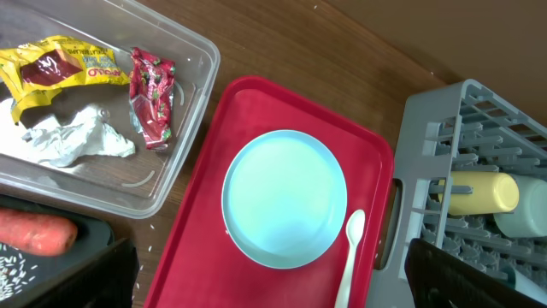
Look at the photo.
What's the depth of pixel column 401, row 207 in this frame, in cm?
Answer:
43.0
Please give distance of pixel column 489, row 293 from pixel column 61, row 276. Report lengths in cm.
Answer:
9.9
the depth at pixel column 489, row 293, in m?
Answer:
0.060
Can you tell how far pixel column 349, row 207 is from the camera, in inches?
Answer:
17.1
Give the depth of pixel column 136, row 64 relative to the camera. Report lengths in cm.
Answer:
32.3
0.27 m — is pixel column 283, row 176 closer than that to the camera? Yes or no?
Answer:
No.
